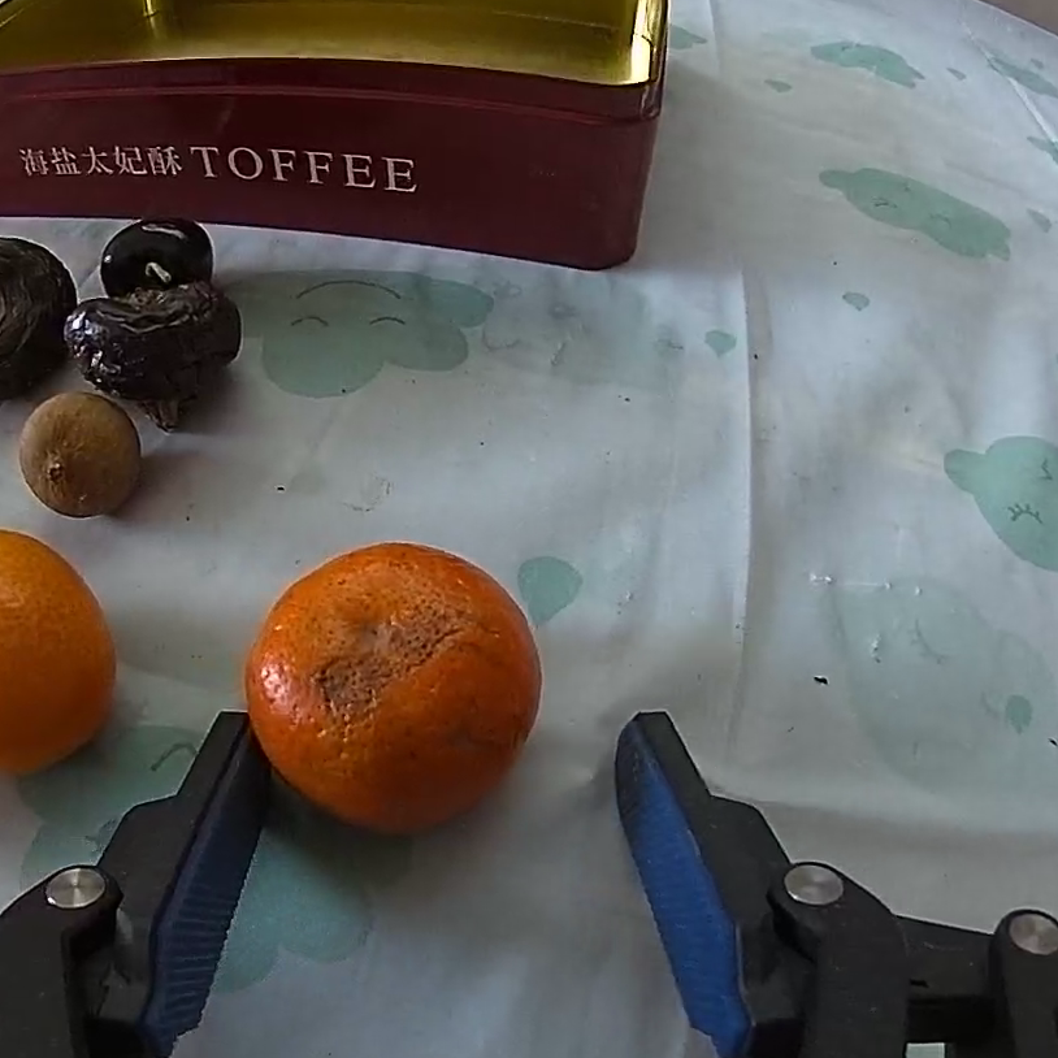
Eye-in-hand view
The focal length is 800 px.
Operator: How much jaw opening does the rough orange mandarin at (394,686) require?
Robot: 0.039 m
